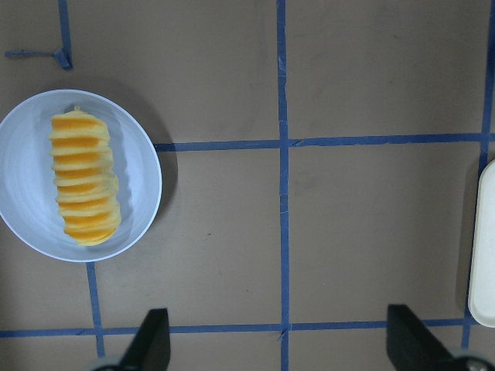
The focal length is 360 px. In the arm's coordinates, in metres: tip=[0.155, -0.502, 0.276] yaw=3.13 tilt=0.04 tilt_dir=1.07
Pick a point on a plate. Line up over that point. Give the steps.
Plate: at (28, 189)
Going straight down, the gripper lands at: (263, 204)
Offset right in the image ≈ -0.286 m
Offset up in the image ≈ 0.023 m
Image right, in the arm's axes = (cos(yaw), sin(yaw)) = (cos(3.13), sin(3.13)) = (-1.000, 0.012)
Image up, in the arm's axes = (-sin(yaw), cos(yaw)) = (-0.012, -1.000)
Move = offset right × image right + offset up × image up = -0.286 × (-1.000, 0.012) + 0.023 × (-0.012, -1.000) = (0.286, -0.026) m
New position = tip + move = (0.155, -0.502) + (0.286, -0.026) = (0.441, -0.528) m
Distance to move = √(0.286² + (-0.026)²) = 0.287 m
Lined up before moving (within 0.02 m)? 0.287 ≥ 0.02, so no
